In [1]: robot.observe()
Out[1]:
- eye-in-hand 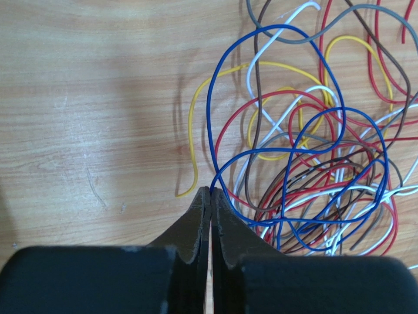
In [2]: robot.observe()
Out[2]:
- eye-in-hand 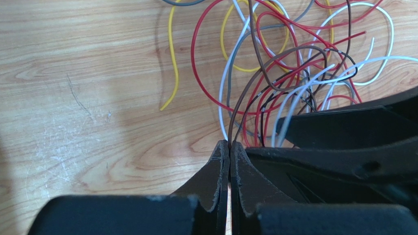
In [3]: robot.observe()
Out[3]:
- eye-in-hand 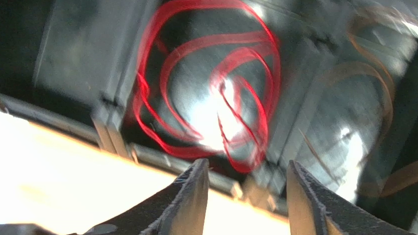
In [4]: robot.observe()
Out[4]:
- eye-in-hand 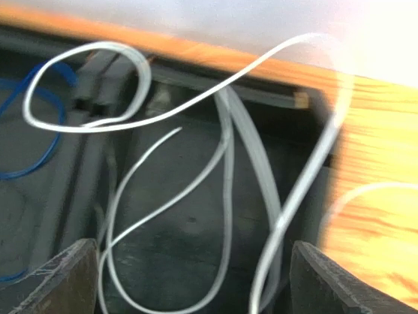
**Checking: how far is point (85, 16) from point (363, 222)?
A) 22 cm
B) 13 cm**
A

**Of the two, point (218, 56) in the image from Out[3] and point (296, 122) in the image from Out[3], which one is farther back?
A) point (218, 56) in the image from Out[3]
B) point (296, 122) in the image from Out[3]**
A

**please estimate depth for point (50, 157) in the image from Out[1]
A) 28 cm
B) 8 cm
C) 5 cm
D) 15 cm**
D

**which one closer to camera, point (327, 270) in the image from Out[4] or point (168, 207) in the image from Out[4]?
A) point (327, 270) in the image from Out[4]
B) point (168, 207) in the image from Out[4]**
A

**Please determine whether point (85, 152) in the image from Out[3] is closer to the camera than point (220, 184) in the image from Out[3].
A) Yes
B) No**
B

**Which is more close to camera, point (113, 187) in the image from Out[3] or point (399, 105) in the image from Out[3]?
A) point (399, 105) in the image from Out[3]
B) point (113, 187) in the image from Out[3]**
A

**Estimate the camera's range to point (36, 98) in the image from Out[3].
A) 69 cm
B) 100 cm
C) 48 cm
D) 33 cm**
D

